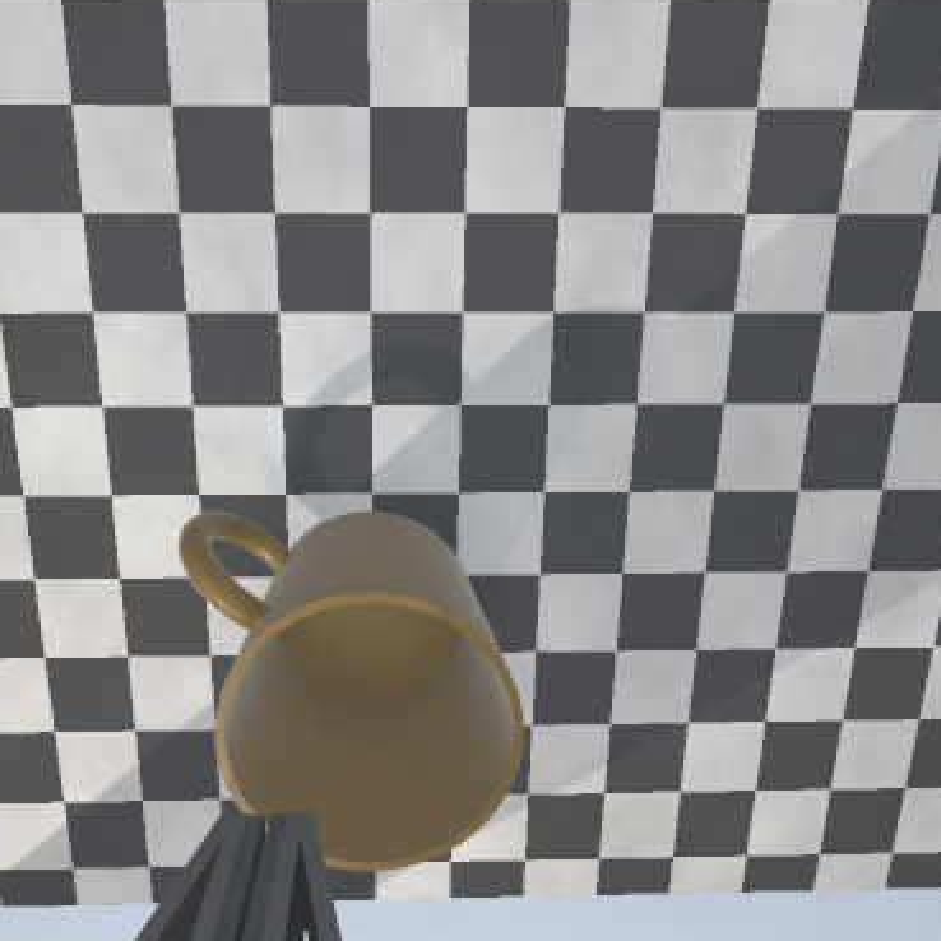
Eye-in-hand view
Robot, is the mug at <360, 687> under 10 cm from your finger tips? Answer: No.
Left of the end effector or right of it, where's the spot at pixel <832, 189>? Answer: right
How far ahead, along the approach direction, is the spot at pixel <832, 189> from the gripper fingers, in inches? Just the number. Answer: 8
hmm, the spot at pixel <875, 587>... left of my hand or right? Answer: right
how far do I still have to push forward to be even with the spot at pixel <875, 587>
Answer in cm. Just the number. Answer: 20
